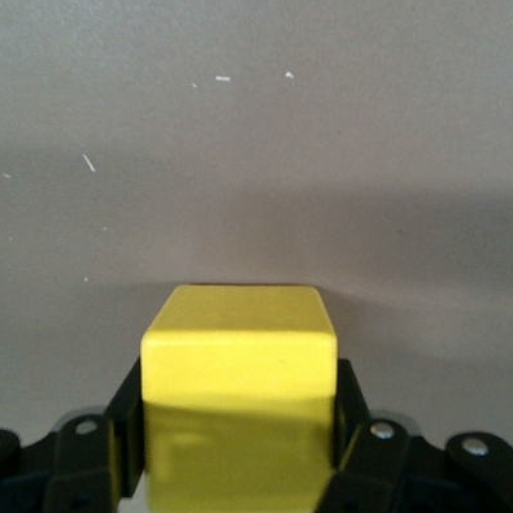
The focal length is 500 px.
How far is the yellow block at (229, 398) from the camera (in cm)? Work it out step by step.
Actual span ≈ 4.8 cm
Edges: (143, 398), (333, 398)
Apparent span = 333 - 143 = 190 px
Distance from the camera = focal length × actual span / apparent span = 500 × 4.8 / 190 = 12.6 cm
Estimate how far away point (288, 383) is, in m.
0.127
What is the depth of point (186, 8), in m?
0.159
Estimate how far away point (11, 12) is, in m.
0.162
